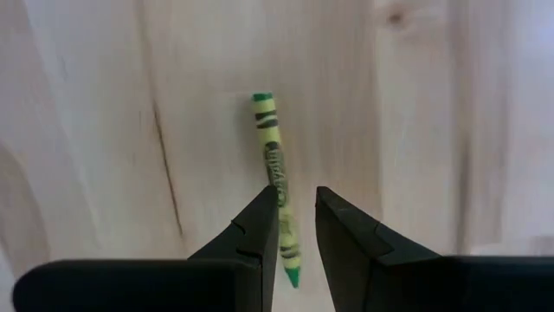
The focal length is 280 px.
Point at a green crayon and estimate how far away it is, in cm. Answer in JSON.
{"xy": [274, 172], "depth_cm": 12.0}
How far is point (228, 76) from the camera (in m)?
0.115
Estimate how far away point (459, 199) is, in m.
0.131
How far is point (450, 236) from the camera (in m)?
0.135
